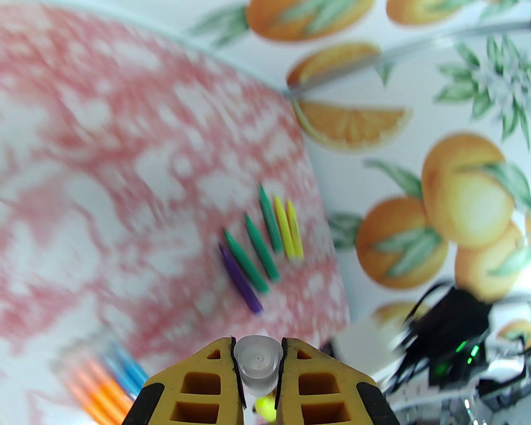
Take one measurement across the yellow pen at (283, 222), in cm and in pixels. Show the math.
Real span ~ 11.5 cm
Endpoints: (277, 196), (291, 258)
Apparent span = sqrt((291 - 277)**2 + (258 - 196)**2) = 64 px
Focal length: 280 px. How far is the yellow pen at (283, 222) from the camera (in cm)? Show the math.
Distance = focal length * real span / apparent span = 280 * 11.5 / 64 = 50.3 cm
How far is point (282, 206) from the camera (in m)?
0.545
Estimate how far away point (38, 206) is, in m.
0.179
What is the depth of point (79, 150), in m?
0.224
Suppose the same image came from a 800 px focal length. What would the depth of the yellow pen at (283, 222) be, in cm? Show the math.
Distance = focal length * real span / apparent span = 800 * 11.5 / 64 = 143.8 cm
